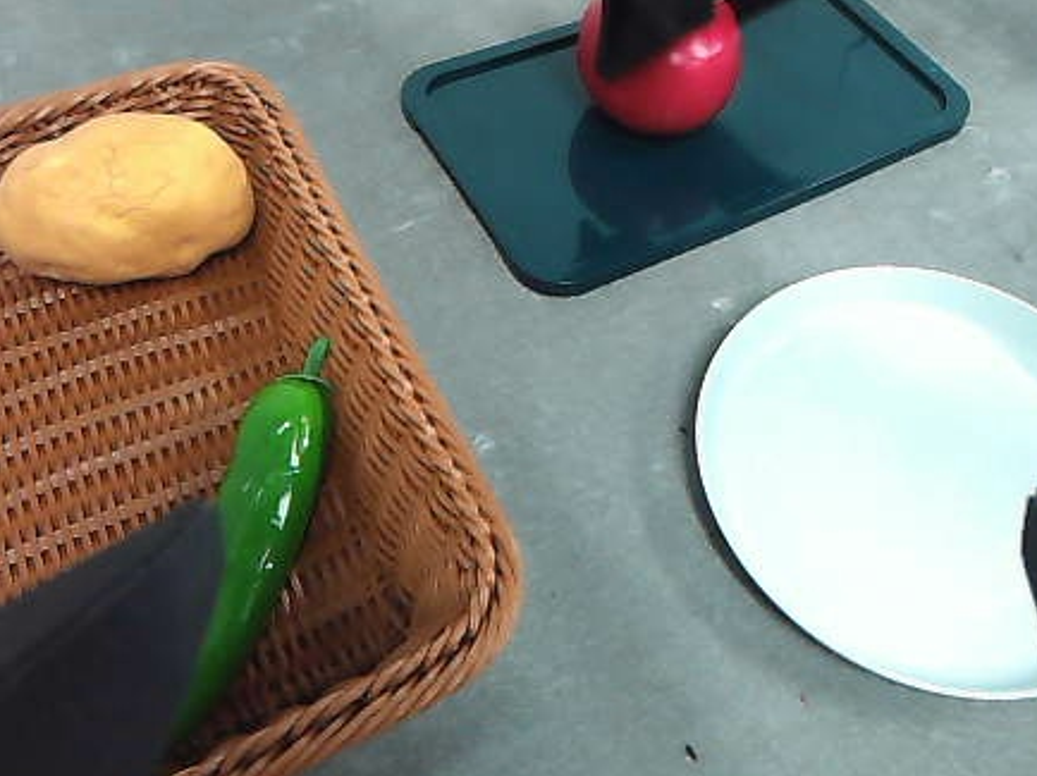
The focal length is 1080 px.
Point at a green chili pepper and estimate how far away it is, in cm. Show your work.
Position in the image: (268, 514)
Endpoints: (192, 730), (318, 339)
Apparent size = sqrt((318 - 192)**2 + (730 - 339)**2) = 411 px
Actual size ~ 13.6 cm
Distance = focal length * actual size / apparent size = 1080 * 13.6 / 411 = 35.7 cm
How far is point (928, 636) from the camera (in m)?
0.388
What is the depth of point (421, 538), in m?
0.359
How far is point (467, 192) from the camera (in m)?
0.504
